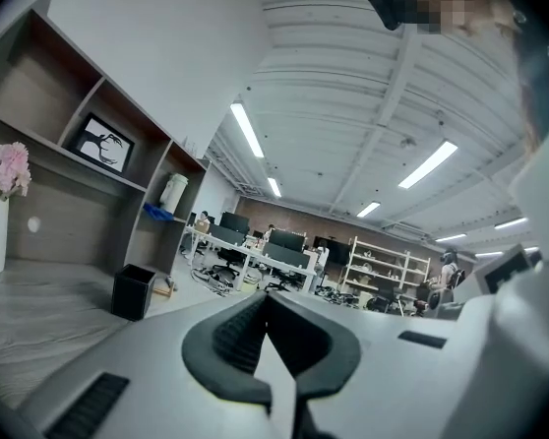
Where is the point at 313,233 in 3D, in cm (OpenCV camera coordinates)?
(129.7, 47.6, 488.4)

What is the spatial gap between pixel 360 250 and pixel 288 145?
12.937 ft

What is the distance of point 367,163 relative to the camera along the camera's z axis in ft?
8.088

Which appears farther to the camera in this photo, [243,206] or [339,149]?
[243,206]

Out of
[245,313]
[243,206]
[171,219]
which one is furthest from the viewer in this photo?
[243,206]

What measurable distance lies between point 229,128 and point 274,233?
2.236 meters

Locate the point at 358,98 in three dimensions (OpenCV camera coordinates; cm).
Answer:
(104.9, -145.8, 139.4)

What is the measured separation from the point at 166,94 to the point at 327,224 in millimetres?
5046

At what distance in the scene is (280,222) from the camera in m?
5.041

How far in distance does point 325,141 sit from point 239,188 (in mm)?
3342

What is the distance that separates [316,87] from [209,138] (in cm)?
158.7

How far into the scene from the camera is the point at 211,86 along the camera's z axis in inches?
24.27

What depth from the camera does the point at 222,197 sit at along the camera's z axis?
4.917 meters

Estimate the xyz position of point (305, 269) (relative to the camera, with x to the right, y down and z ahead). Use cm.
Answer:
(51.8, 82.3, 238.0)

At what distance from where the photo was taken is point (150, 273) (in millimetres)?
327

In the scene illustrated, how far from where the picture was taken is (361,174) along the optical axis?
2.825m

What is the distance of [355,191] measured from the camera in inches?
139.41

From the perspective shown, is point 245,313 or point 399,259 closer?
point 245,313

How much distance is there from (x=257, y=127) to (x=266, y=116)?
0.346m

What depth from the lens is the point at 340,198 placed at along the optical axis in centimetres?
389.3

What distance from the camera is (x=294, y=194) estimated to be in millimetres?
4945

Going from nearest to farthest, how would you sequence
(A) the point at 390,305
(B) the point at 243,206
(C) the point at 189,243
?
1. (A) the point at 390,305
2. (C) the point at 189,243
3. (B) the point at 243,206

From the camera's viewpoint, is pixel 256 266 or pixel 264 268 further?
pixel 264 268
